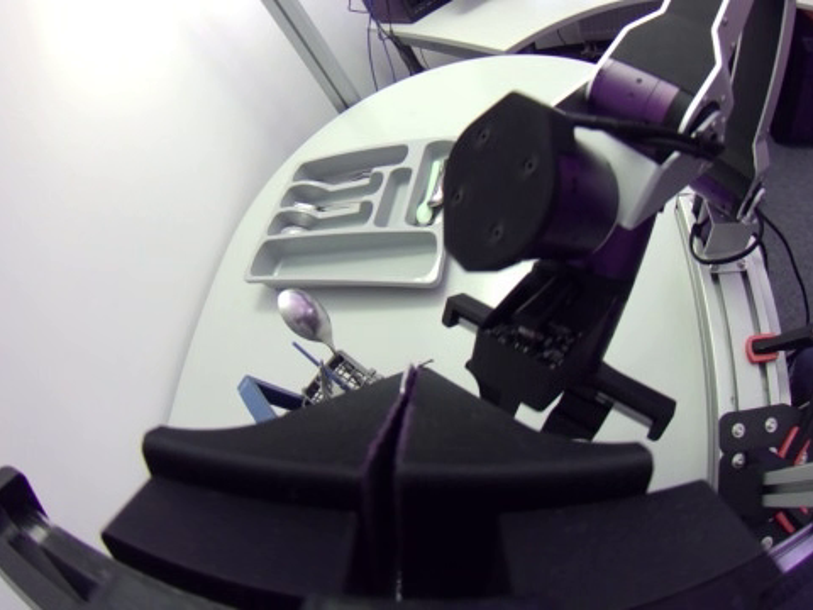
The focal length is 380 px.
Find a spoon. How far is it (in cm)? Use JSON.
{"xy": [302, 312], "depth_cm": 34.3}
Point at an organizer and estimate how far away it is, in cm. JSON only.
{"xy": [348, 234], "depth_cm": 58.3}
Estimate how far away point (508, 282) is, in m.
0.49
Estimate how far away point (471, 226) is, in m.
0.14
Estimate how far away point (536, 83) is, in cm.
68.2
